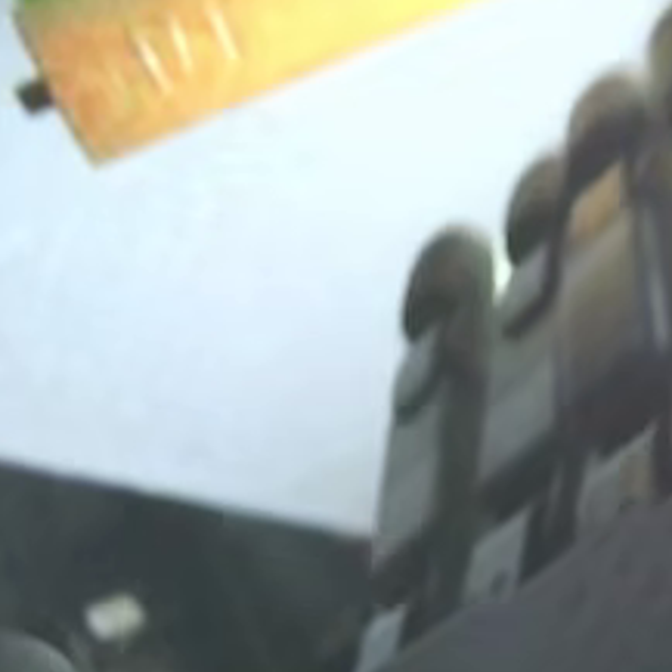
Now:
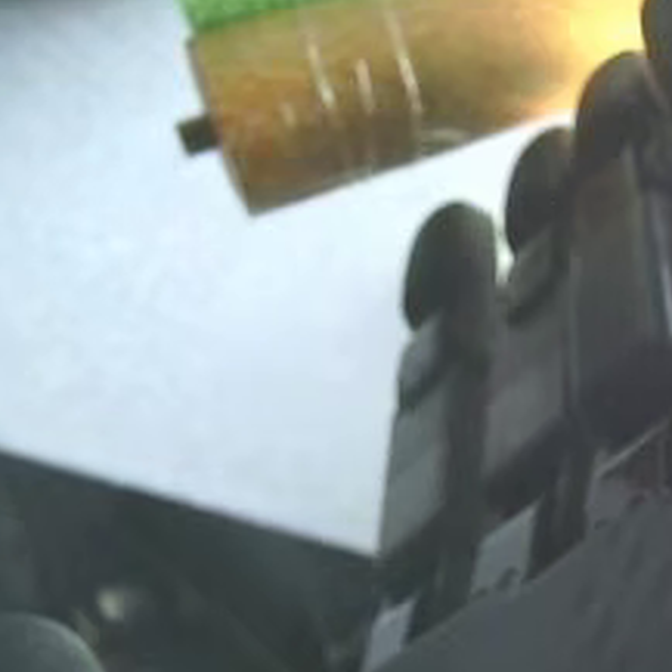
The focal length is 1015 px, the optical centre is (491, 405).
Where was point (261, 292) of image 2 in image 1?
[168, 267]
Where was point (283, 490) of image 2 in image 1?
[228, 466]
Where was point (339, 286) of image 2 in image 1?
[244, 255]
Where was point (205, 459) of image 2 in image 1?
[145, 441]
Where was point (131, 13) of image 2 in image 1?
out of view
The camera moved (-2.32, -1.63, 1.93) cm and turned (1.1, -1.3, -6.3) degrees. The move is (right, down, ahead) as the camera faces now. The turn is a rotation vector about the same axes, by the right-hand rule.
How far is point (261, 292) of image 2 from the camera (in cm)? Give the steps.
Match in image 1: (168, 267)
Lens distortion: small
With the camera's turn undone = (168, 267) rotated by (-1.1, 1.3, 6.3) degrees = (210, 255)
Disparity in x = 210 − 261 = -51 px
Pixels from centre = 210 − 491 = -281 px
Depth = (focal length × move right − pixels from centre × move ahead) ÷ disparity = (1015 × (-2.32) − (-281) × 1.93) ÷ (-51) = (-2354.8 − (-542.33)) ÷ (-51) = -1812.47 ÷ (-51) = 35.5 cm
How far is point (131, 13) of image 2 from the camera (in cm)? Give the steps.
Match in image 1: out of view, so can't triangulate
Depth ≈ 24.2 cm
